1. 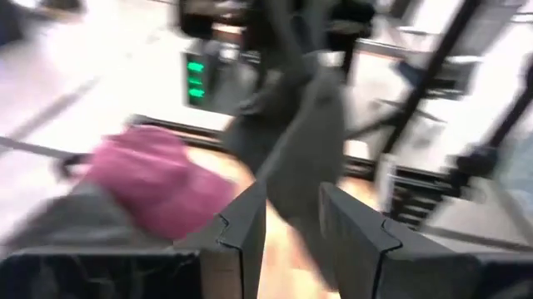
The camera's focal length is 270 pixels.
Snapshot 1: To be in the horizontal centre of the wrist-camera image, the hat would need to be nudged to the right.
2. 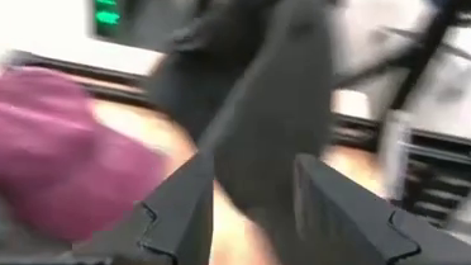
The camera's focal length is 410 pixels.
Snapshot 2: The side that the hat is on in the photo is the left.
